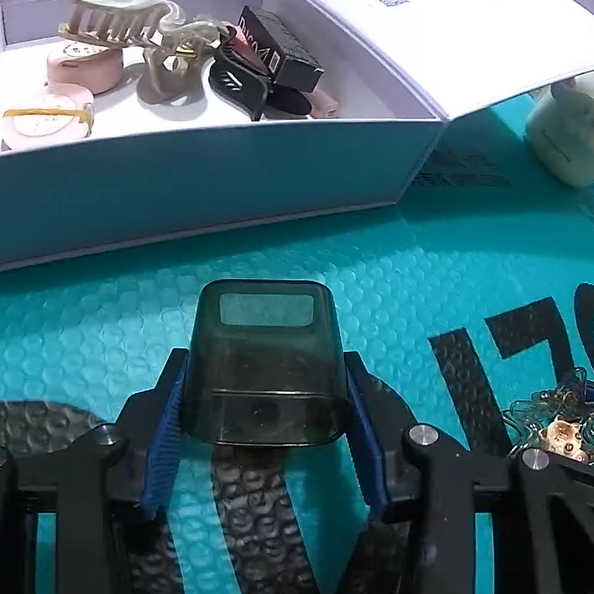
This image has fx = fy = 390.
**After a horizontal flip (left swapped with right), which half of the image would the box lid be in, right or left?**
left

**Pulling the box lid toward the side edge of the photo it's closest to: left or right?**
right

